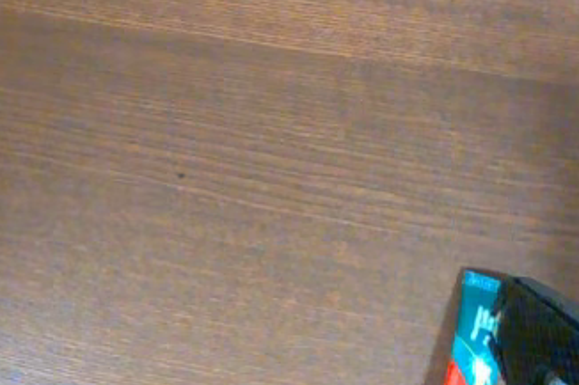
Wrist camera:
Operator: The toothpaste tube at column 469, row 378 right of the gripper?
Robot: Yes.
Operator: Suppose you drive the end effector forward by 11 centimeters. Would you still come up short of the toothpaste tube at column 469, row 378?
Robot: Yes.
